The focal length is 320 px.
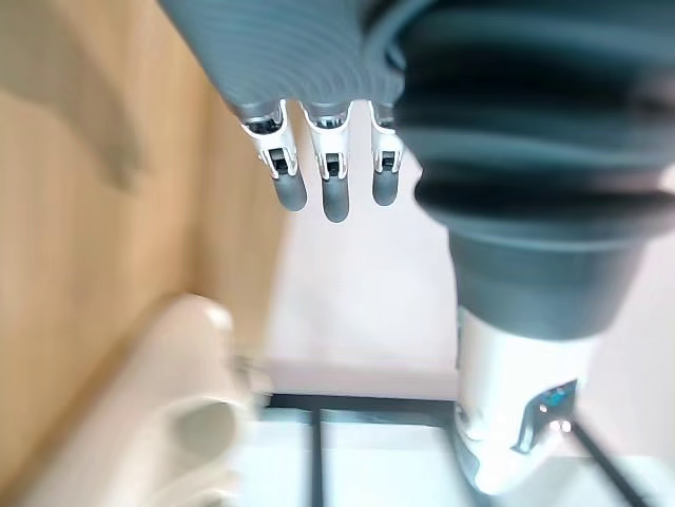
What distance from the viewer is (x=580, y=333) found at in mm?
61

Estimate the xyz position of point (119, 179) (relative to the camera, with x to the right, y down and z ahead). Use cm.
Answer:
(-10.1, -3.7, 14.0)

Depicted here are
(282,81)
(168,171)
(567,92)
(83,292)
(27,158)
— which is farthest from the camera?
(168,171)

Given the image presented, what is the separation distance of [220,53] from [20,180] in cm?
9.0

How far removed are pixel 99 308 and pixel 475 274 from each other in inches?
6.15

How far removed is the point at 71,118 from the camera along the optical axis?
0.371ft

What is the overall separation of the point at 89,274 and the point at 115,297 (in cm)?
2.0

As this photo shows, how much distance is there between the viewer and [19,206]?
9.8 cm

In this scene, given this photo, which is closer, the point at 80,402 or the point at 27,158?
the point at 27,158

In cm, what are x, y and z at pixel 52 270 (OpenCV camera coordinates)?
(-10.5, 0.3, 11.2)

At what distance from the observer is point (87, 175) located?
0.405 ft

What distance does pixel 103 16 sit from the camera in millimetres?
114

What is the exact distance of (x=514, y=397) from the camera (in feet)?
0.220

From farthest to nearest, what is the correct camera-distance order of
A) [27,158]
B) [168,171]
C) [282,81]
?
[168,171], [27,158], [282,81]

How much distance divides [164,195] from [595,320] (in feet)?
0.612

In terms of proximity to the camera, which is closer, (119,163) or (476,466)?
(476,466)

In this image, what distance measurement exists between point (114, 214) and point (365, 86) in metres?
0.133

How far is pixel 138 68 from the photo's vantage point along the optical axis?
0.438 ft

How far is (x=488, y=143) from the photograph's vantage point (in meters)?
0.047

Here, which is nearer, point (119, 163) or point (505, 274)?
point (505, 274)

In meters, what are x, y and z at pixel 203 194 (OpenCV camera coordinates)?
(-0.085, -0.040, 0.186)

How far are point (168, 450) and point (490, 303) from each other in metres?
0.159

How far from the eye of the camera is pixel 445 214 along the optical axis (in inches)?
2.25
